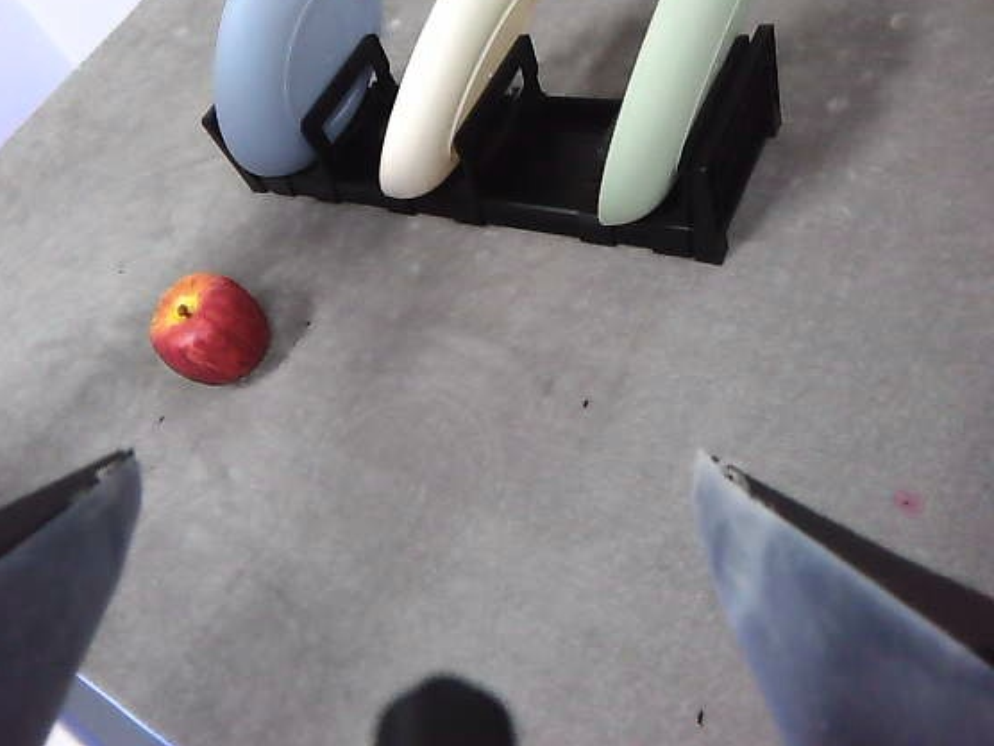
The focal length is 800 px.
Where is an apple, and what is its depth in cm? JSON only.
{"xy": [210, 331], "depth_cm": 51.4}
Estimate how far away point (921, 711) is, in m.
0.084
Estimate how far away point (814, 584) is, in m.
0.102
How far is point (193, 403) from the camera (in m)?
0.561
